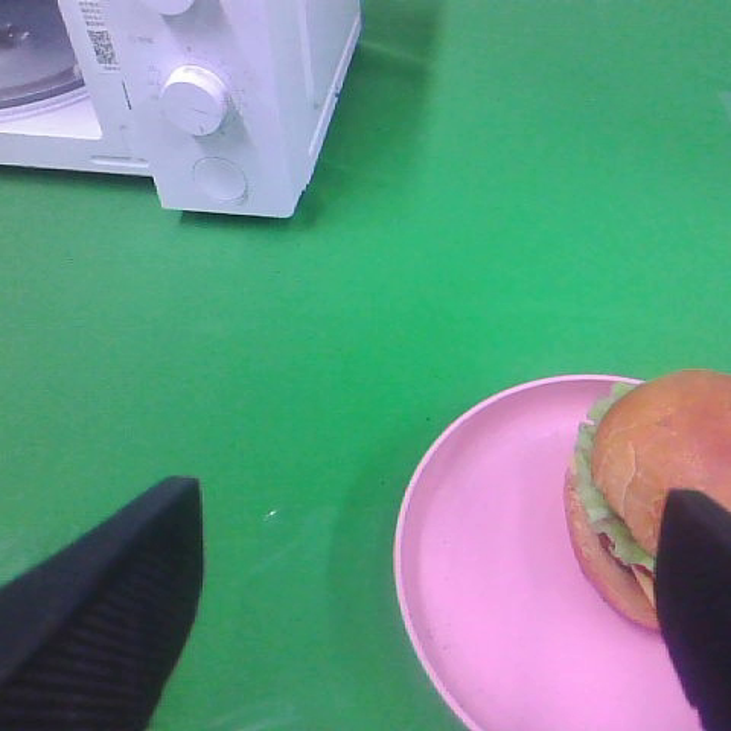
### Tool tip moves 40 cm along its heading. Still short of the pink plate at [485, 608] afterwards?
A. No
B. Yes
A. No

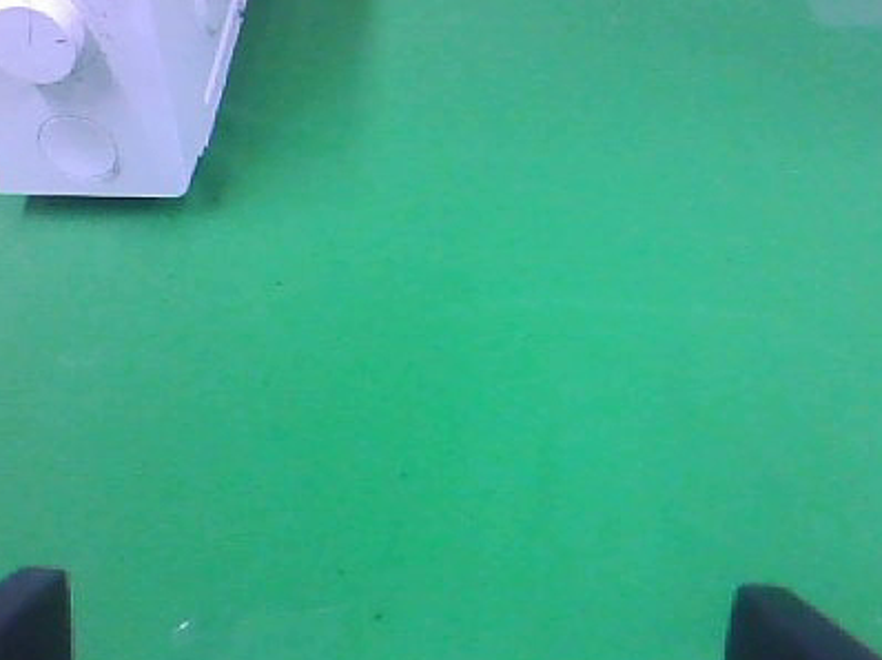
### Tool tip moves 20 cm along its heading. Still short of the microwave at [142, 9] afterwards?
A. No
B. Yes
B. Yes

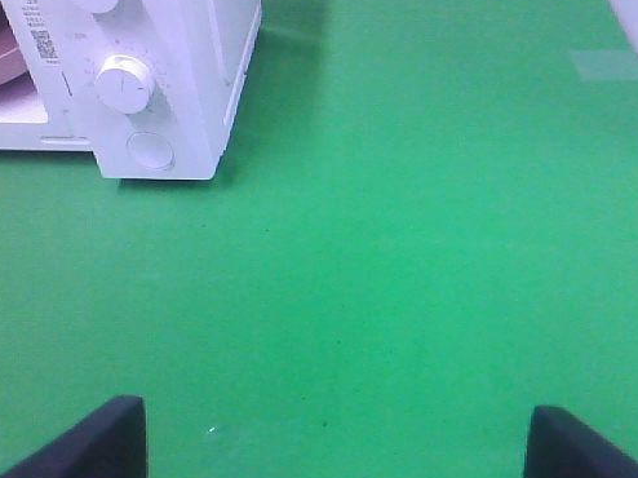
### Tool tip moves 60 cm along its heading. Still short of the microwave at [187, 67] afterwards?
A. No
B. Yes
A. No

